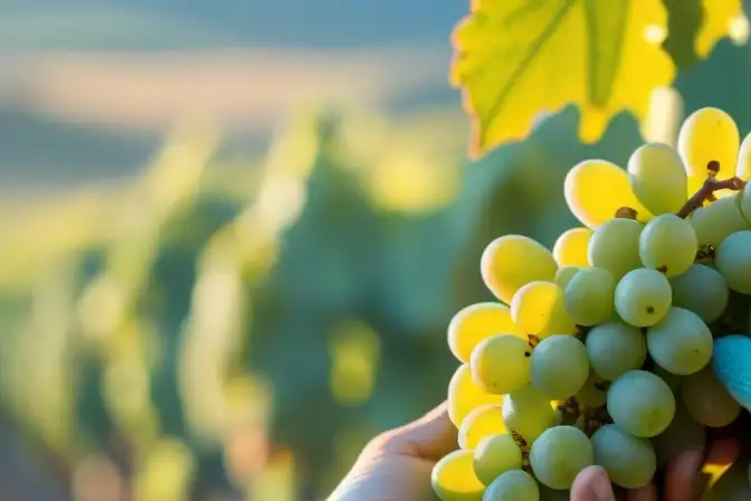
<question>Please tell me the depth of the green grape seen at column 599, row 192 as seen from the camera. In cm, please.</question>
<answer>Approx. 59.1 cm.</answer>
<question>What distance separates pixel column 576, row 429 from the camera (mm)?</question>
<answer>Approx. 566 mm.</answer>
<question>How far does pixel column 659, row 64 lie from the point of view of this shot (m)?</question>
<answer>Approx. 0.677 m.</answer>
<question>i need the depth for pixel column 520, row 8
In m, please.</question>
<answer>Approx. 0.644 m.</answer>
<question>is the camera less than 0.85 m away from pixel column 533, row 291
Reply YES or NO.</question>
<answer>YES.</answer>
